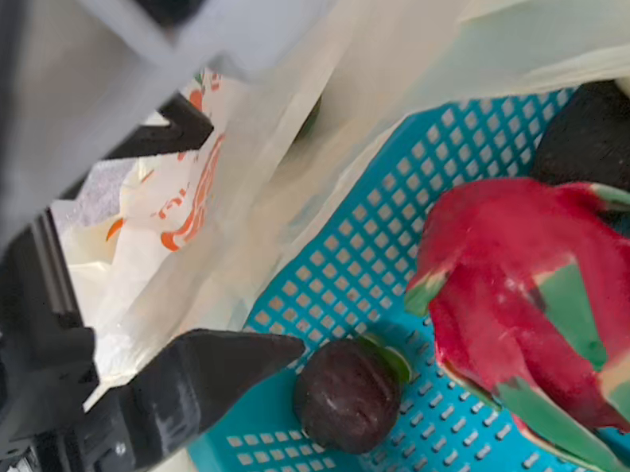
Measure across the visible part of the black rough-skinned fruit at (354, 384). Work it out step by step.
Real size ≈ 5.8 cm
Edge pixels: (318, 443), (376, 351)
Apparent size = sqrt((376 - 318)^2 + (443 - 351)^2) = 109 px
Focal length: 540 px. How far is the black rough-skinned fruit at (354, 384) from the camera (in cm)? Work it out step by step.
Distance from the camera = focal length * real size / apparent size = 540 * 5.8 / 109 = 28.7 cm
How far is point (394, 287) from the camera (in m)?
0.331
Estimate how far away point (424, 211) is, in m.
0.311
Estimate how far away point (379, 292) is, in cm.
32.9
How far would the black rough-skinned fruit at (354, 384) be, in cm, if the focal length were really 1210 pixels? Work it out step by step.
Distance from the camera = focal length * real size / apparent size = 1210 * 5.8 / 109 = 64.4 cm
